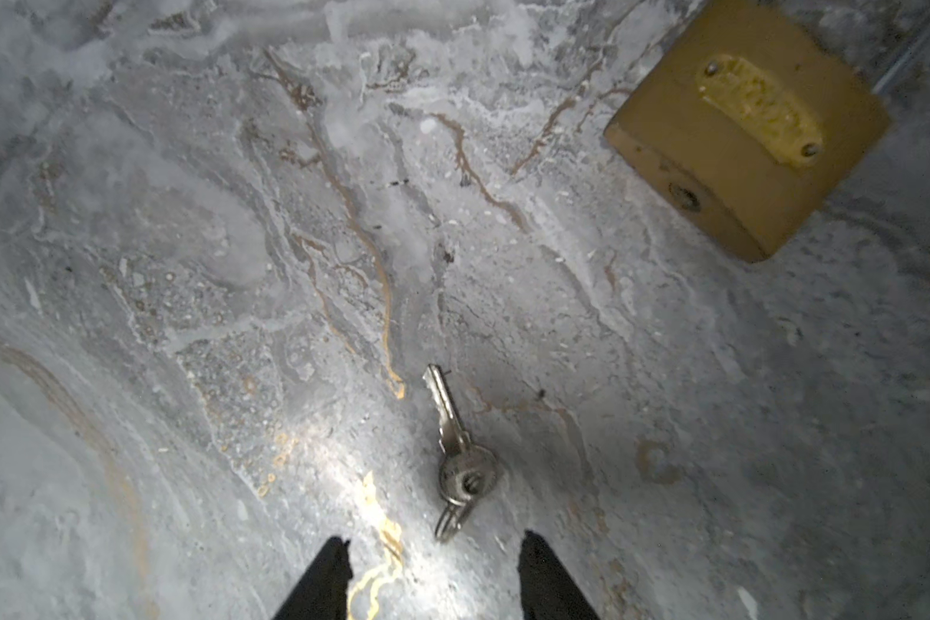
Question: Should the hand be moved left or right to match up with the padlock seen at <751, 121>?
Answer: Easy: right.

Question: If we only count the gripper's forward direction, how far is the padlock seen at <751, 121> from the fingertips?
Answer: 5.5 cm in the pointing direction.

